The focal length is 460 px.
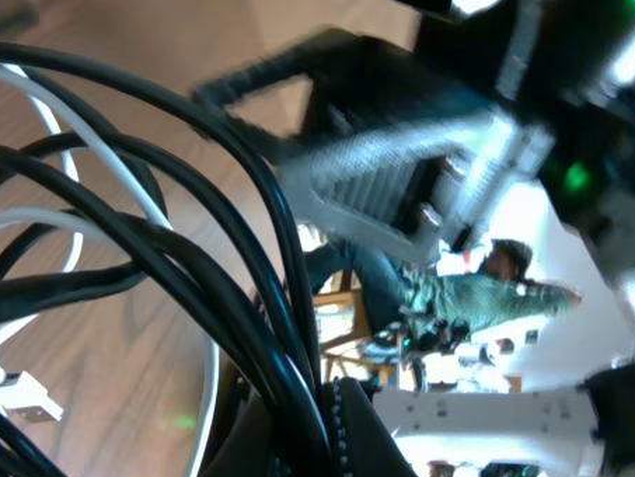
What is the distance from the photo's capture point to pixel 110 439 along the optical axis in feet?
1.097

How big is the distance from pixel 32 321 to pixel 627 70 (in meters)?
0.352

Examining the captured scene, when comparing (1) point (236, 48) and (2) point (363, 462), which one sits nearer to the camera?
(2) point (363, 462)

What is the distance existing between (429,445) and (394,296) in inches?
61.30

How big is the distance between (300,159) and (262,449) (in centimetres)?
8.7

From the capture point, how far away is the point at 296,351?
8.1cm

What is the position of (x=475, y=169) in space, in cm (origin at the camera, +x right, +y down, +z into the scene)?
(5.4, -2.4, 15.7)

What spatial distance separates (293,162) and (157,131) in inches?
13.65

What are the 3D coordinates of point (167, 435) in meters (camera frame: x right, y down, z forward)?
(-0.134, 0.176, 0.402)

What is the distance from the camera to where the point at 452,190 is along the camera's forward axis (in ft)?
0.522

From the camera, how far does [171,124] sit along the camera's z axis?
0.461 m

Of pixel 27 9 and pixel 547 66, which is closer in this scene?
pixel 547 66

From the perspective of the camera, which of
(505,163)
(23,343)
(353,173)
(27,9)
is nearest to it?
(353,173)

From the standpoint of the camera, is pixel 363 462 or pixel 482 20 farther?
pixel 482 20

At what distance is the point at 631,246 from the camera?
0.238 m

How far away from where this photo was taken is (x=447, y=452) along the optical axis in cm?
41.7

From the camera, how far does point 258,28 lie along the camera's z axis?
75.6 centimetres

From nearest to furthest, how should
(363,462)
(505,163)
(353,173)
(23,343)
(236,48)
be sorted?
1. (363,462)
2. (353,173)
3. (505,163)
4. (23,343)
5. (236,48)

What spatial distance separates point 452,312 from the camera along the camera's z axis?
207.3 cm

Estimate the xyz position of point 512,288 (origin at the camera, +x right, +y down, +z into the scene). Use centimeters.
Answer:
(94.3, 24.1, 221.2)

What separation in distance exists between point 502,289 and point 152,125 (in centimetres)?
207.3

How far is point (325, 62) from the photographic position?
0.618 feet

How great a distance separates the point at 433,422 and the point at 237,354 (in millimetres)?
397
